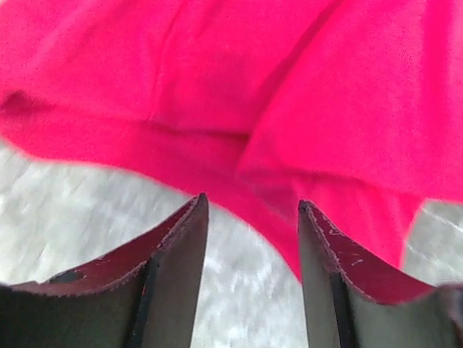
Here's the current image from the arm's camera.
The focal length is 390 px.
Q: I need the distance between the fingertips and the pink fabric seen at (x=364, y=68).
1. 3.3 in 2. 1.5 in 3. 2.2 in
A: 1.
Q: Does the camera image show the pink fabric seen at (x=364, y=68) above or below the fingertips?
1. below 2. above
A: 2.
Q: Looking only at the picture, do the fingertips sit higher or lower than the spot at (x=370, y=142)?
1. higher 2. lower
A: 2.
